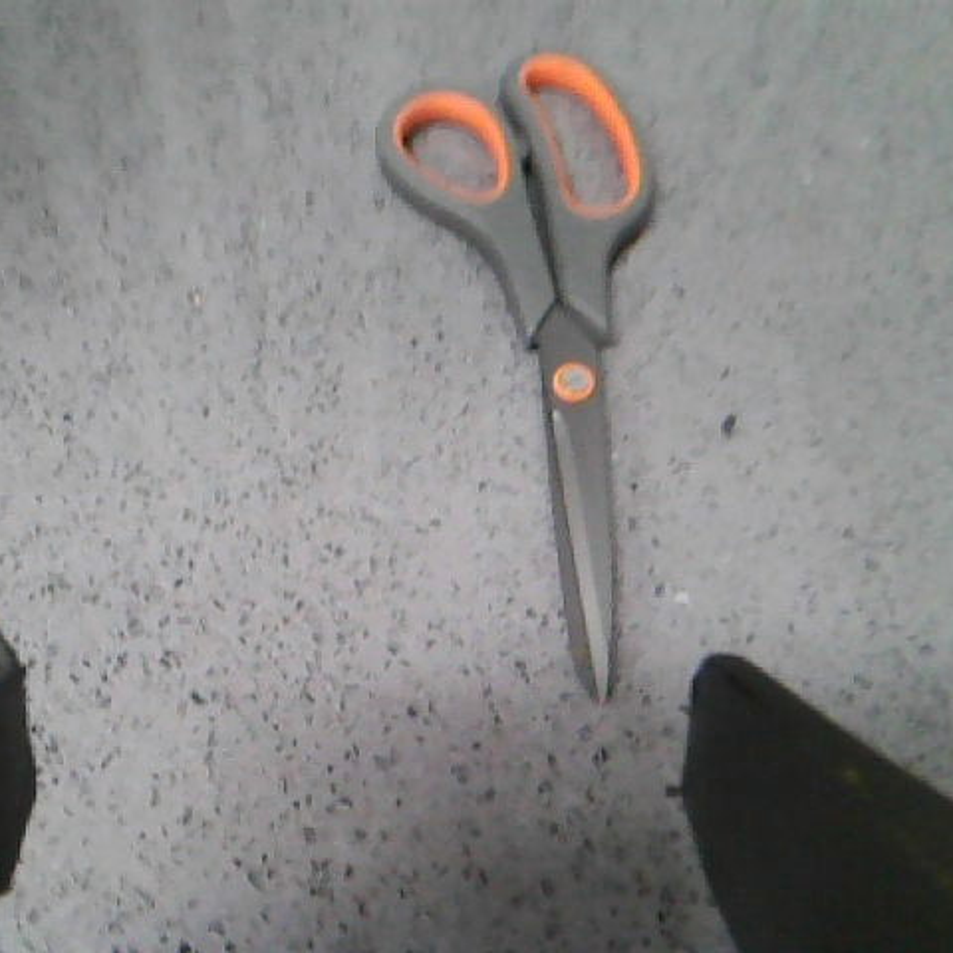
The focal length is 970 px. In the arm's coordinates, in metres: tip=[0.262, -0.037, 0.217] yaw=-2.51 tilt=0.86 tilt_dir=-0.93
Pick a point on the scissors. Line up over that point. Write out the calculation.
Scissors: pixel (548, 243)
Going straight down, the gripper lands at: (388, 838)
Error right in the image ≈ 0.051 m
Error up in the image ≈ 0.153 m
Image right, in the arm's axes = (cos(yaw), sin(yaw)) = (cos(-2.51), sin(-2.51)) = (-0.807, -0.590)
Image up, in the arm's axes = (-sin(yaw), cos(yaw)) = (0.590, -0.807)
Move = error right × image right + error up × image up = 0.051 × (-0.807, -0.590) + 0.153 × (0.590, -0.807) = (0.049, -0.154) m
New position = tip + move = (0.262, -0.037) + (0.049, -0.154) = (0.311, -0.191) m
Distance to move = √(0.049² + (-0.154)²) = 0.162 m
Lined up before moving (within 0.02 m)? 0.162 ≥ 0.02, so no
